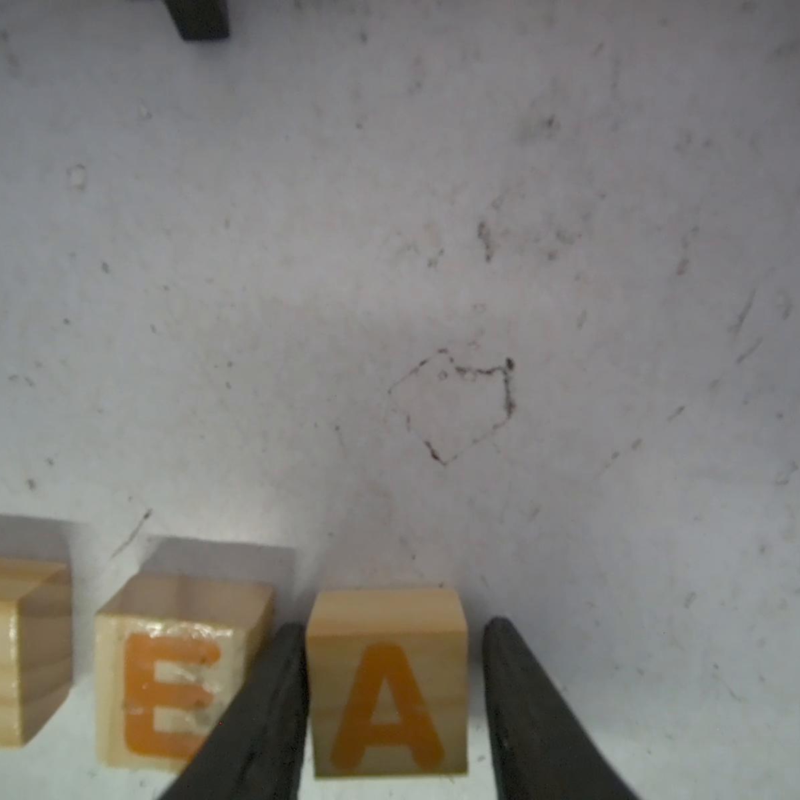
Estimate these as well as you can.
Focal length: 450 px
The block lies roughly 1cm from the fingertips.
